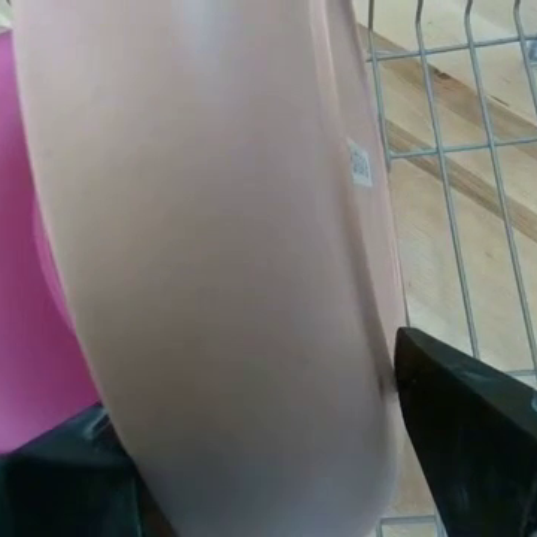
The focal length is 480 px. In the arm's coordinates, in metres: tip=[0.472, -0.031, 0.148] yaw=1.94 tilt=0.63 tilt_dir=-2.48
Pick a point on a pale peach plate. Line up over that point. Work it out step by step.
Pale peach plate: at (223, 224)
Where the gripper would land: (311, 348)
Gap right in the image: about -0.006 m
Gap up in the image: about 0.013 m
Image right, in the arm's axes = (cos(yaw), sin(yaw)) = (cos(1.94), sin(1.94)) = (-0.361, 0.933)
Image up, in the arm's axes = (-sin(yaw), cos(yaw)) = (-0.933, -0.361)
Move = gap right * image right + gap up * image up = -0.006 * (-0.361, 0.933) + 0.013 * (-0.933, -0.361) = (-0.010, -0.010) m
Target = tip + move = (0.472, -0.031) + (-0.010, -0.010) = (0.462, -0.041) m
Distance to move = sqrt((-0.010)^2 + (-0.010)^2) = 0.014 m
Already lined up (within 0.02 m)? 0.014 < 0.02, so yes
